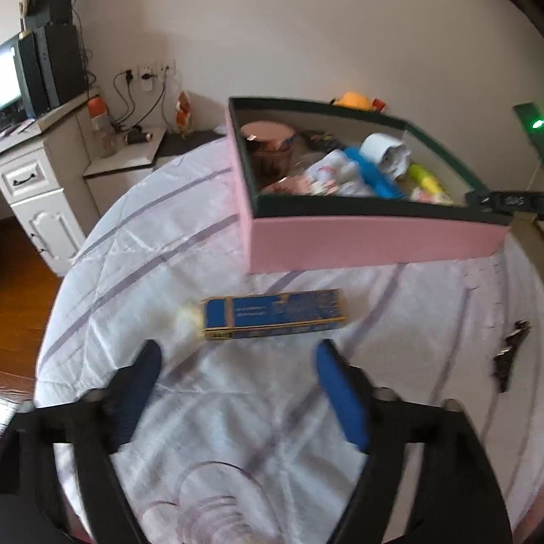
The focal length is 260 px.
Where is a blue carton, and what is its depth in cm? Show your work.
Position in the image: (276, 314)
Opposite edges: (271, 294), (274, 335)
Apparent span = √((274 - 271)² + (335 - 294)²) = 41 px
Physical span ≈ 2.2 cm
Depth = focal length · physical span / apparent span = 260 · 2.2 / 41 = 14.0 cm
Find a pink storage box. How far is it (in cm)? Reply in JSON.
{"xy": [368, 243], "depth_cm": 15.3}
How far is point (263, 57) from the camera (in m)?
0.836
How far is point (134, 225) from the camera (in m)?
0.193
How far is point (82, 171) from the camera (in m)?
0.825
